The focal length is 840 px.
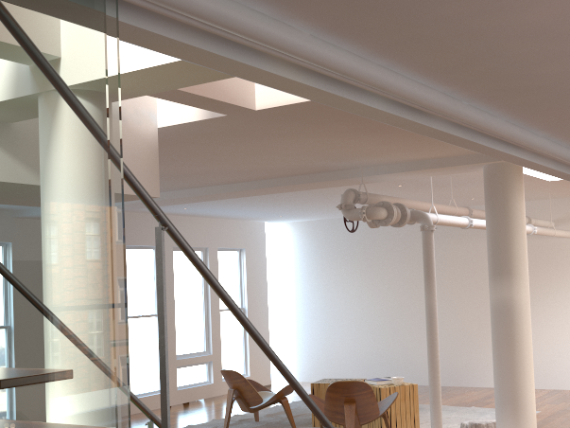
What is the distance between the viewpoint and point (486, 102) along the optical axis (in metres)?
3.19

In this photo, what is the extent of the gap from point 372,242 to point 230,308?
11.6 metres

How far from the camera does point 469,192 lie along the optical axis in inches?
430

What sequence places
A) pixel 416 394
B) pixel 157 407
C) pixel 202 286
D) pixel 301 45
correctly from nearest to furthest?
pixel 301 45 → pixel 416 394 → pixel 157 407 → pixel 202 286

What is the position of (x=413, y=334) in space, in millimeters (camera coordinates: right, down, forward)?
(2074, 1944, 13405)

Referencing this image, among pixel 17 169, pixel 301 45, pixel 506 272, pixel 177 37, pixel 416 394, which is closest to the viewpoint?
pixel 17 169

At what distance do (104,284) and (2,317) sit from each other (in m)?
0.25

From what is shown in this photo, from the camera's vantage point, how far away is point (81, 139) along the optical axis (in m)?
1.64

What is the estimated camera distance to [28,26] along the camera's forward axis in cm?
155

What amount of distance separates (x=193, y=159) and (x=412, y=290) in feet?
24.7

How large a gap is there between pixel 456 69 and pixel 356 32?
56cm

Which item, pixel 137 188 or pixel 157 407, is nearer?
pixel 137 188

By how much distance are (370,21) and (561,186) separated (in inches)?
355

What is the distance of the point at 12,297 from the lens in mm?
1471

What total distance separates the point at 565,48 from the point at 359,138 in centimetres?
353

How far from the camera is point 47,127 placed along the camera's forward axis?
157 cm

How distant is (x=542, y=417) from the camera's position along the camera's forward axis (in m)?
9.82

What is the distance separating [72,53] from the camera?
1.64 meters

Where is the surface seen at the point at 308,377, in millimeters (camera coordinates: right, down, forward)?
(411, 2831, 14454)

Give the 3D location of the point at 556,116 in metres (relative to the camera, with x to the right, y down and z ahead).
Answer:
(1.15, -0.41, 3.53)

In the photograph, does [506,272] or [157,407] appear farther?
[157,407]

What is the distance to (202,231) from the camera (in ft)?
43.1
